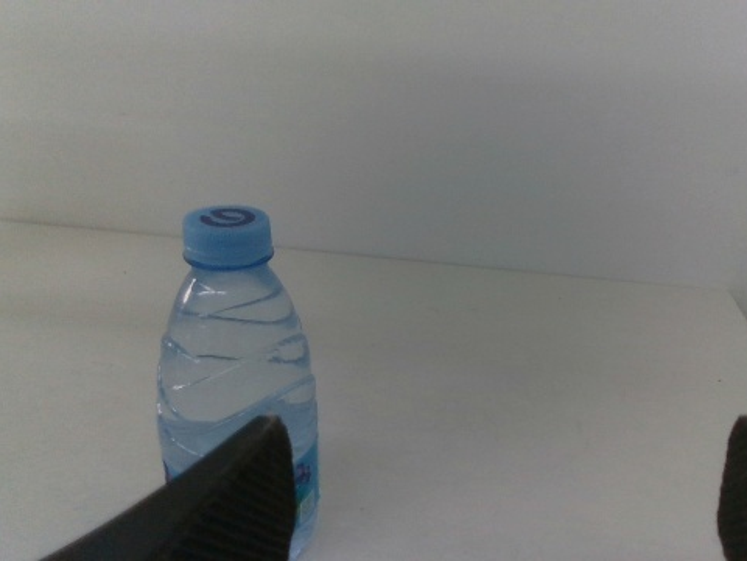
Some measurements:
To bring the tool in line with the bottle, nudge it left.
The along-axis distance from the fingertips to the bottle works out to one hundred forty-four millimetres.
